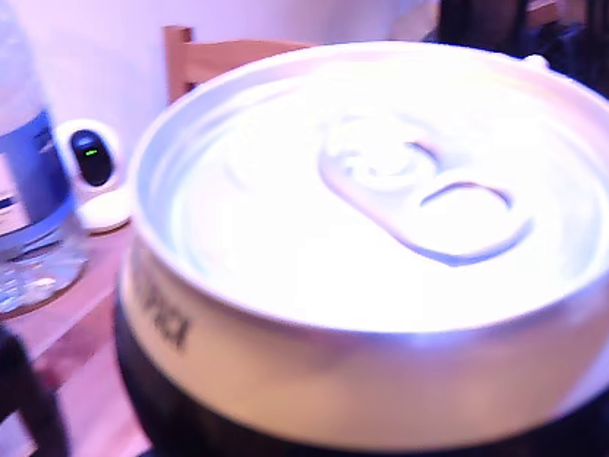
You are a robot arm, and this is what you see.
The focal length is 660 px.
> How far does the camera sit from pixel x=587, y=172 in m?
About 0.068 m
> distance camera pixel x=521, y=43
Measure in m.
About 2.391 m
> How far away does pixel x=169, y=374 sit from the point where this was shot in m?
About 0.064 m
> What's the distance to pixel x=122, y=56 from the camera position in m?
About 0.912 m
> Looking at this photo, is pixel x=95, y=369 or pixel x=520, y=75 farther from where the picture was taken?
Pixel x=95, y=369
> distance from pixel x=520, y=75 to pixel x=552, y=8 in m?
About 2.632 m
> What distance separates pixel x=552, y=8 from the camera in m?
About 2.434 m
